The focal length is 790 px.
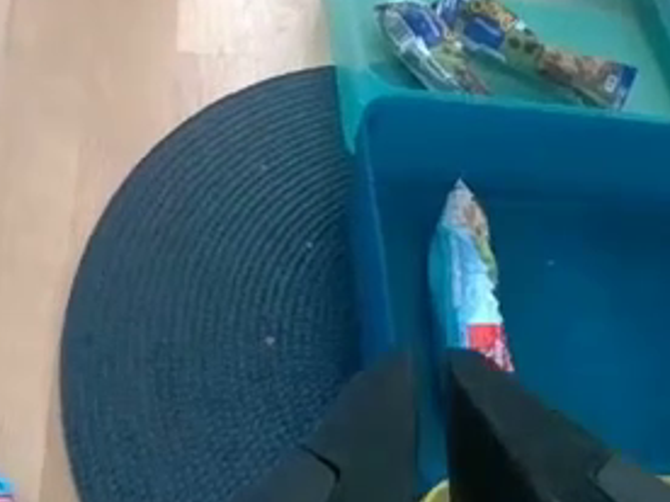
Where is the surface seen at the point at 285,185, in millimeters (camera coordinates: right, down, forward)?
(-27, -36, 431)

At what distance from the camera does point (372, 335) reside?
0.356m

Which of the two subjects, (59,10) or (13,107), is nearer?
(13,107)

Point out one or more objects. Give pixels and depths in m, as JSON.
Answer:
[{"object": "teal tray", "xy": [661, 32], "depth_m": 0.563}]

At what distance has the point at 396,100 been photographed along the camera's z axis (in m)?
0.385

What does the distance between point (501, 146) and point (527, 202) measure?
0.175 ft

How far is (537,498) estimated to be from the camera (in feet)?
0.219

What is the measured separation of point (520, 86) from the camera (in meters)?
0.508

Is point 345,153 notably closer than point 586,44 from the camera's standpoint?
Yes

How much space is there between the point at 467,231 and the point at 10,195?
0.232m

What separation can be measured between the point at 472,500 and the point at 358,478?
0.026 meters

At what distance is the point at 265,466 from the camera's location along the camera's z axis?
345 millimetres

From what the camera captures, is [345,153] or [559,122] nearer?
[559,122]

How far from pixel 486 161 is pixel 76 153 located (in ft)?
0.723

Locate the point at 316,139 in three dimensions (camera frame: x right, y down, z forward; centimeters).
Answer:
(-1.0, -6.5, 45.5)

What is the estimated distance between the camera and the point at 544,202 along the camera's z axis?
1.523ft

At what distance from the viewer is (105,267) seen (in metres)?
0.378

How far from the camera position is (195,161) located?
0.426 metres
